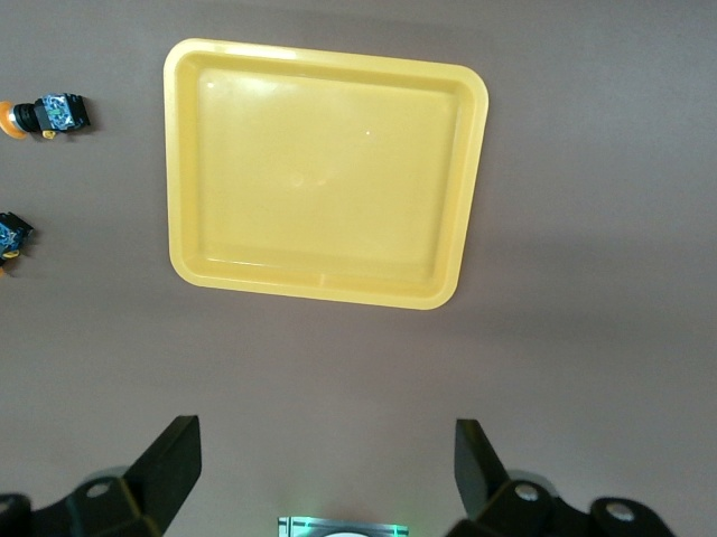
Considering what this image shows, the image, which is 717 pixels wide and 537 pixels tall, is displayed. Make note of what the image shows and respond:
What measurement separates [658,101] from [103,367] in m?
0.743

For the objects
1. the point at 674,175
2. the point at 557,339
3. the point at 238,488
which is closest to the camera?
the point at 674,175

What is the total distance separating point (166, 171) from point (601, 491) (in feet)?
2.368

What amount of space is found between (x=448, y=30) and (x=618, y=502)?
461mm

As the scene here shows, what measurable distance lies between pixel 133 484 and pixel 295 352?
45.4 cm

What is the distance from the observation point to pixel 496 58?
0.451 m

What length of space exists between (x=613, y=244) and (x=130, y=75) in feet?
1.897

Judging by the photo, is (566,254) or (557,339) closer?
(566,254)

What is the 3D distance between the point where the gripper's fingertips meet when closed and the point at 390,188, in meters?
0.367

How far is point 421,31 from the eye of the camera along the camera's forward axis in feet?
1.465

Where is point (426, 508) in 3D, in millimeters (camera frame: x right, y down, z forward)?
(95, 351, 632)

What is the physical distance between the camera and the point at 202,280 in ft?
1.666

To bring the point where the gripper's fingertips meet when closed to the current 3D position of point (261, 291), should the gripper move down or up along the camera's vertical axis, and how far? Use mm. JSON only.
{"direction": "up", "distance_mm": 35}

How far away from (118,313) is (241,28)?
14.82 inches

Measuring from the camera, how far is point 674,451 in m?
0.588

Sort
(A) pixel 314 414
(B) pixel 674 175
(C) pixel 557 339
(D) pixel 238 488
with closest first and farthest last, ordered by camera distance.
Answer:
1. (B) pixel 674 175
2. (C) pixel 557 339
3. (A) pixel 314 414
4. (D) pixel 238 488

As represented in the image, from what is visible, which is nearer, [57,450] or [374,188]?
[374,188]

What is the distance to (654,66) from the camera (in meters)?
0.448

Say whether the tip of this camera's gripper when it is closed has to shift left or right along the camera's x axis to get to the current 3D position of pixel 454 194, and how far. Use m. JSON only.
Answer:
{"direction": "right", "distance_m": 0.113}

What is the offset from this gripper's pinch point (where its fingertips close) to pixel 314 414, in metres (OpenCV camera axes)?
(-0.053, 0.137, 0.426)

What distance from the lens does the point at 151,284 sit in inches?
21.28

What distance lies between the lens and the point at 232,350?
0.564m

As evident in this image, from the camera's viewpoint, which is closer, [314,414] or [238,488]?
[314,414]

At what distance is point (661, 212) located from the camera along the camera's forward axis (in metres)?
0.492

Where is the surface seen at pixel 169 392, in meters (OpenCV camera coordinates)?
(-0.261, 0.166, 0.587)

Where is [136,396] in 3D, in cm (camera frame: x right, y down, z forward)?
(-30.9, 17.4, 59.1)

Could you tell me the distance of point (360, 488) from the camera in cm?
62.5
